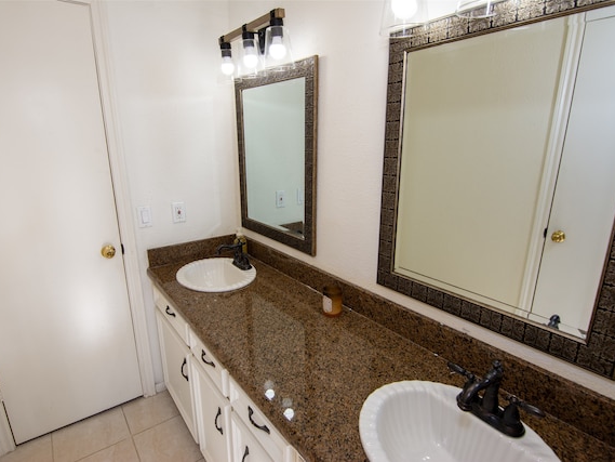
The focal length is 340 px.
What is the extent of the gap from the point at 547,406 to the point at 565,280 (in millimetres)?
333

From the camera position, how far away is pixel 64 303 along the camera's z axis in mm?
1730

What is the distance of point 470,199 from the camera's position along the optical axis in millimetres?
1026

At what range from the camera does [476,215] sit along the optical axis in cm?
102

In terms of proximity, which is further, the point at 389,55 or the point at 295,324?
the point at 295,324

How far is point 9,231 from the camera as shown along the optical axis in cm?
153

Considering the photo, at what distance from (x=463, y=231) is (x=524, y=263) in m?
0.19

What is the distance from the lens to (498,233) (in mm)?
979

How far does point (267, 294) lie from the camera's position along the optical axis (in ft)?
5.18

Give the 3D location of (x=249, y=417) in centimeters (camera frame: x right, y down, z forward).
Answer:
(-19, 59, 110)

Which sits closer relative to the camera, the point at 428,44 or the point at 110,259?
the point at 428,44

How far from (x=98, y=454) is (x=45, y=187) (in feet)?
4.45

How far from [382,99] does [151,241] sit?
56.0 inches

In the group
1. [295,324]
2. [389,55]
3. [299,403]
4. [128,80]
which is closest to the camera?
[299,403]

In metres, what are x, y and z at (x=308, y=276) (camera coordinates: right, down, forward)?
(0.00, 0.22, 1.65)

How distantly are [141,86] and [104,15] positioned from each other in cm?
31

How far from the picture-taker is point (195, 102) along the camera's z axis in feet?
6.15

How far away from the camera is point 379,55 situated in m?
1.17

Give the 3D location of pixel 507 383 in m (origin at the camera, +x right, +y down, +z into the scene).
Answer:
(0.56, 0.43, 0.98)

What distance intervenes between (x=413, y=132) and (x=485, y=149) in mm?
234

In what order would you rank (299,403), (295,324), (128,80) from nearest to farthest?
(299,403) → (295,324) → (128,80)

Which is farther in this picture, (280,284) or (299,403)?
(280,284)

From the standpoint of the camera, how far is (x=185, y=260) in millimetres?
2003
